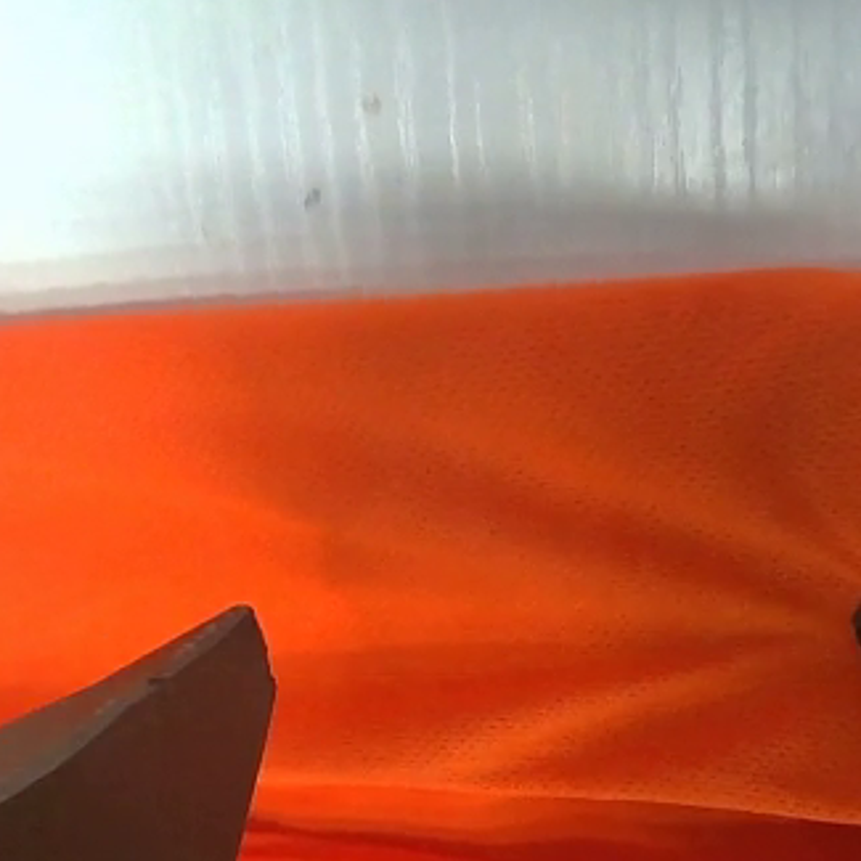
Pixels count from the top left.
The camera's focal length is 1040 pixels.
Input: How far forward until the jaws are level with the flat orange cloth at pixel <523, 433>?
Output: 0.020 m.
